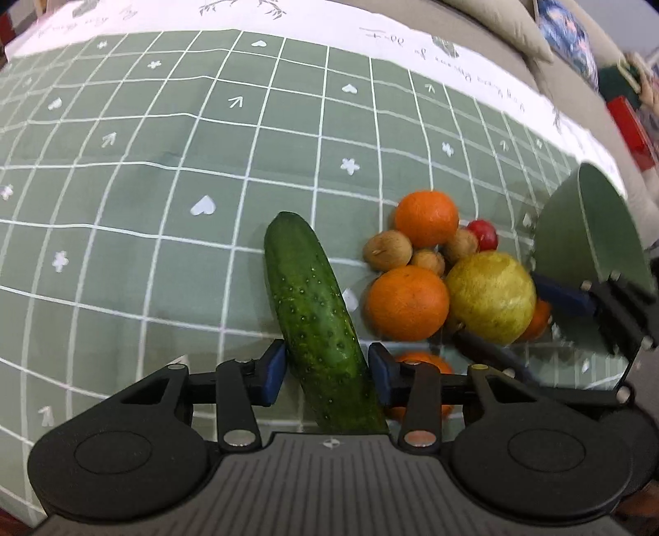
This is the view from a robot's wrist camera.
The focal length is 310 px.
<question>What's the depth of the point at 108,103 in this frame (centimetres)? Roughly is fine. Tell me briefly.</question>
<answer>Looks like 18 centimeters.</answer>
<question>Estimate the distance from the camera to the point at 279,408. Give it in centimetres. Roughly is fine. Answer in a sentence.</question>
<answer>The depth is 16 centimeters.</answer>
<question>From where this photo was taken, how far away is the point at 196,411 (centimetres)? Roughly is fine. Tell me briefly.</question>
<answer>Roughly 14 centimeters from the viewpoint.</answer>
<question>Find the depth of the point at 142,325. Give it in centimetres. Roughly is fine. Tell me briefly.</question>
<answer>Looks like 15 centimeters.</answer>
